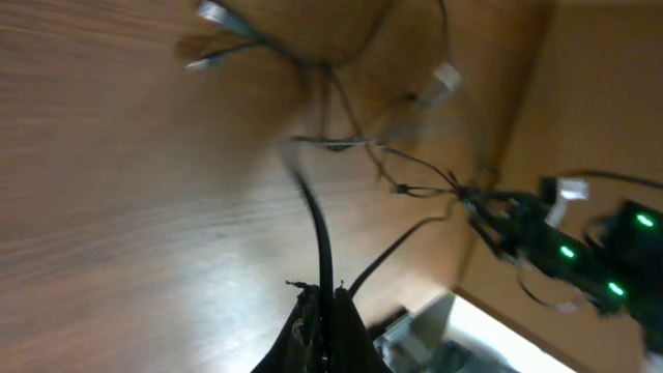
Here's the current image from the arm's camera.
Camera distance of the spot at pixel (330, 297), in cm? 8.4 cm.
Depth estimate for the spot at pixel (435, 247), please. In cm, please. 78.2 cm.
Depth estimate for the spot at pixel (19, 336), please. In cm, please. 25.1 cm.
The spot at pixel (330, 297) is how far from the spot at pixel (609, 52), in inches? 37.6 in.
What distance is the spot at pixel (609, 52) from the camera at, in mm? 737 mm.
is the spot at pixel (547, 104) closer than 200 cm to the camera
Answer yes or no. Yes.
